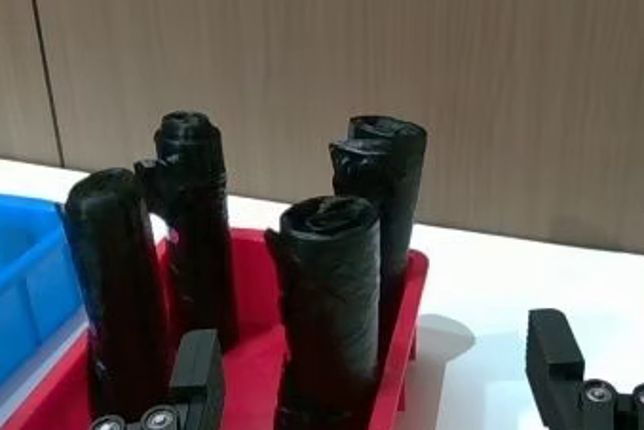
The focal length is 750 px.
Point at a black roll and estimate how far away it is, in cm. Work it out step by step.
Pixel: (109, 234)
Endpoints: (84, 300), (160, 289)
Apparent size = √((160 - 84)² + (300 - 289)²) = 77 px
True size ≈ 3.7 cm
Depth = focal length · true size / apparent size = 750 · 3.7 / 77 = 36.0 cm
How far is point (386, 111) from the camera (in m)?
0.637
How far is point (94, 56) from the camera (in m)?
0.710
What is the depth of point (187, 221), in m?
0.457
